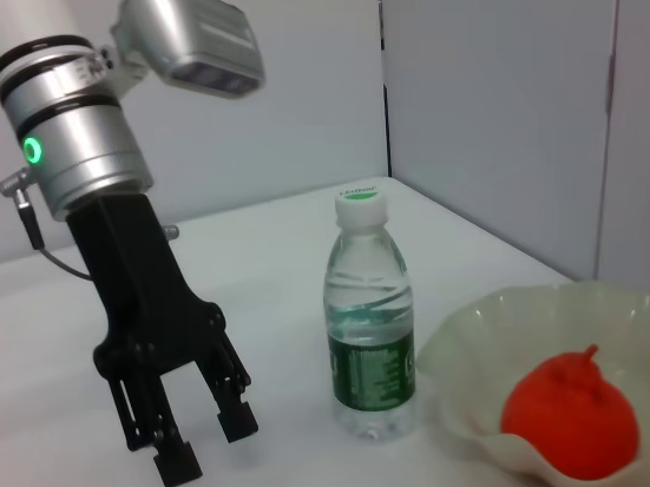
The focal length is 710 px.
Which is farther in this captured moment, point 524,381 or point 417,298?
point 417,298

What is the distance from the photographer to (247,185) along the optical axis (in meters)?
0.946

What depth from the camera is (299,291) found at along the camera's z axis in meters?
0.716

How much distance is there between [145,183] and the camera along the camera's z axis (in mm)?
398

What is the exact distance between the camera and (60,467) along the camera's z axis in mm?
504

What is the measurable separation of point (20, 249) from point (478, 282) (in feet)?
1.792

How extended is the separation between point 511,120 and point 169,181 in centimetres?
42.7

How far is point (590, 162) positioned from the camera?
0.632 m

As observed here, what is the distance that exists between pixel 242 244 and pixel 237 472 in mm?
385

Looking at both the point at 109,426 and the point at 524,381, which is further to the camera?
the point at 109,426

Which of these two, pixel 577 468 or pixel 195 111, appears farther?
pixel 195 111

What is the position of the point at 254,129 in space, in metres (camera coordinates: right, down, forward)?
(-0.091, -0.147, 0.918)

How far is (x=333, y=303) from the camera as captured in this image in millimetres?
467

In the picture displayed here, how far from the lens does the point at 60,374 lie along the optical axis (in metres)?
0.614

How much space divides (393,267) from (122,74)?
20.1 centimetres

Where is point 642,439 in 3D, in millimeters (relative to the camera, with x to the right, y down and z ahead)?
(210, 130, 478)

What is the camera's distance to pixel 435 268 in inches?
29.01

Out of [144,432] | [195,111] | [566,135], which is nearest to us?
[144,432]

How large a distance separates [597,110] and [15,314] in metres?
0.582

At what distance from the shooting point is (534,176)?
0.710 m

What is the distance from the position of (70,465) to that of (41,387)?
0.115m

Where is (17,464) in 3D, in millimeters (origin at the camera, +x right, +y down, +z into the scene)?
(-221, 159, 511)

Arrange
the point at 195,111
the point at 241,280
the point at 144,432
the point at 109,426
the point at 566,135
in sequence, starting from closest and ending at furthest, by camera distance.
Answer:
the point at 144,432 < the point at 109,426 < the point at 566,135 < the point at 241,280 < the point at 195,111
